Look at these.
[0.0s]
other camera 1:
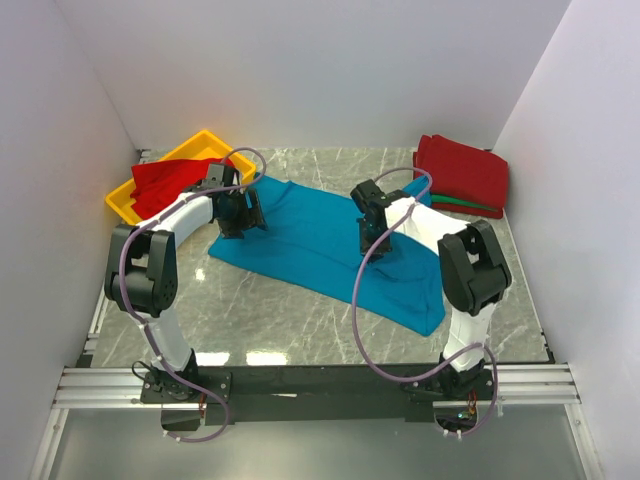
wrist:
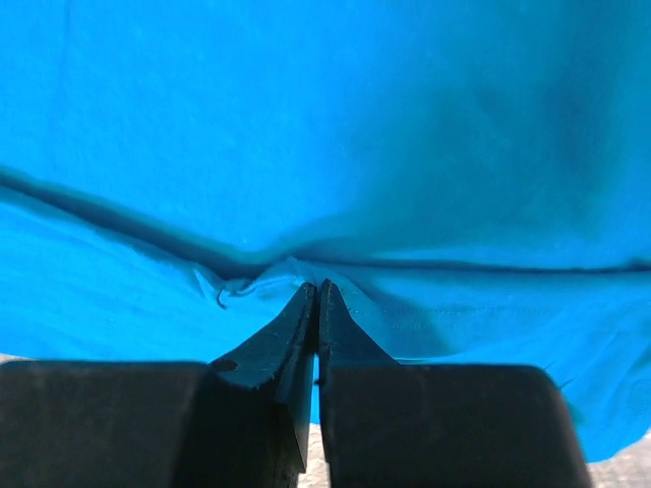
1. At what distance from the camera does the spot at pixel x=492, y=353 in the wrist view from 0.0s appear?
190 mm
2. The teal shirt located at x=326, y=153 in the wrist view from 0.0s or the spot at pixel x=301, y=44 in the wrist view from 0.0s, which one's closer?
the spot at pixel x=301, y=44 in the wrist view from 0.0s
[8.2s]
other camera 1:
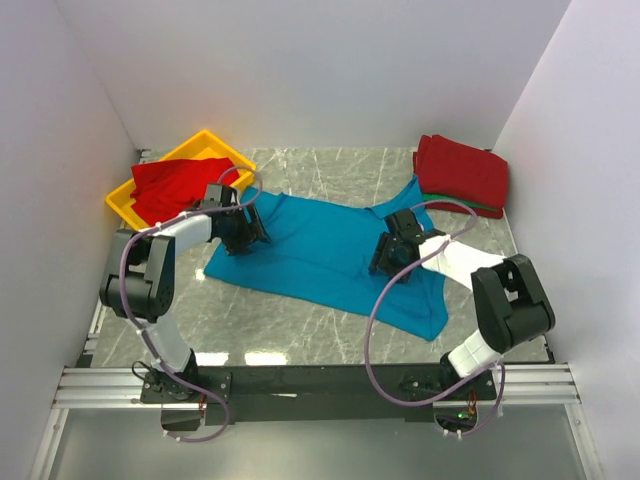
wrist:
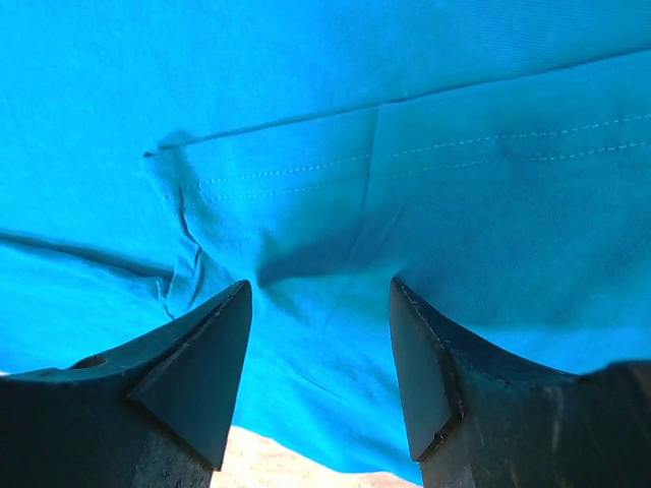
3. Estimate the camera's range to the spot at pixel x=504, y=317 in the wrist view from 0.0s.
176 mm
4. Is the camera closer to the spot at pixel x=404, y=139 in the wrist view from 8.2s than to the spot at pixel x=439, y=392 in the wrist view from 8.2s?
nope
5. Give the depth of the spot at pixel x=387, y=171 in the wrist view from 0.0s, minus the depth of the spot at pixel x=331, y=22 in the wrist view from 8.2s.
38 mm
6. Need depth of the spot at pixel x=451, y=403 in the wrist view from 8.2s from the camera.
73 mm
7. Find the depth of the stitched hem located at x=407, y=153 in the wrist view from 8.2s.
121 mm
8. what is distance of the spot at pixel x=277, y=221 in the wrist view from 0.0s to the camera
159 mm
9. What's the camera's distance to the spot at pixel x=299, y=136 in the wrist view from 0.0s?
137 mm
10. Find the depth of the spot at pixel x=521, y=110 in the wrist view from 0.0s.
129 mm
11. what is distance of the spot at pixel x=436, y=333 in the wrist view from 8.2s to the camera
94 mm
